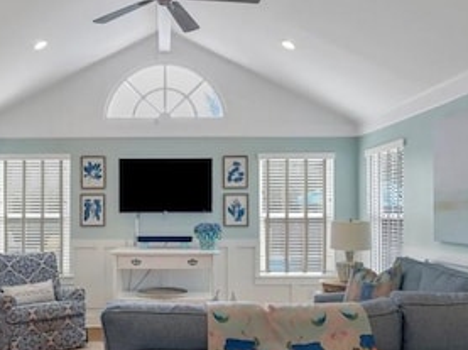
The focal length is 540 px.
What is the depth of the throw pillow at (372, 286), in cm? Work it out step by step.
Opposite edges: (346, 284), (399, 284)
True span ≈ 38.7 cm
Apparent span = 399 - 346 = 53 px
Distance = focal length × true span / apparent span = 540 × 38.7 / 53 = 394.3 cm
